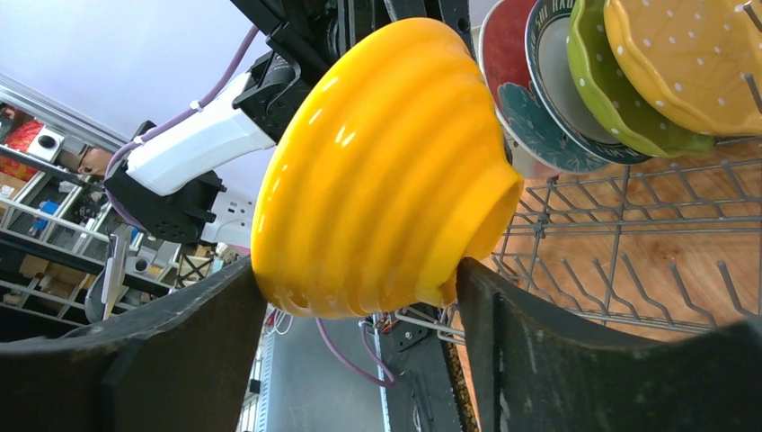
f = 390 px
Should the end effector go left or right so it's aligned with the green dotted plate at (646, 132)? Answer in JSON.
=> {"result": "right"}
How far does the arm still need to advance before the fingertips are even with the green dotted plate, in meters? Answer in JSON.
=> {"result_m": 0.184}
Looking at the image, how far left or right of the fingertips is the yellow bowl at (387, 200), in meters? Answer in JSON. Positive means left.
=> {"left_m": -0.009}
